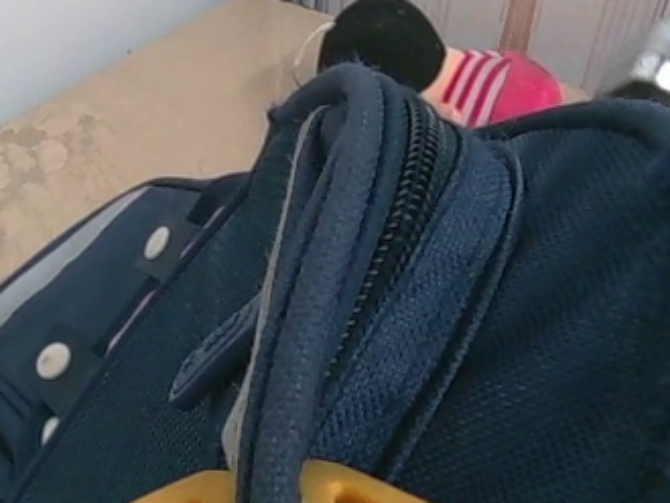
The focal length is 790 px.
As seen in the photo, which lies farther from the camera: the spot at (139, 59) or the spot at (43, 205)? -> The spot at (139, 59).
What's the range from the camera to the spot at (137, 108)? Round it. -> 25 inches.
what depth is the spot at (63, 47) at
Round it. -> 27 inches.
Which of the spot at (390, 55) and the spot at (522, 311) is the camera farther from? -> The spot at (390, 55).
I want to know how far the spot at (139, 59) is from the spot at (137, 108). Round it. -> 3 inches.
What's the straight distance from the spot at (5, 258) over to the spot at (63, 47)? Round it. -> 11 inches.
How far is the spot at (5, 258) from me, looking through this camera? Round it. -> 19 inches.
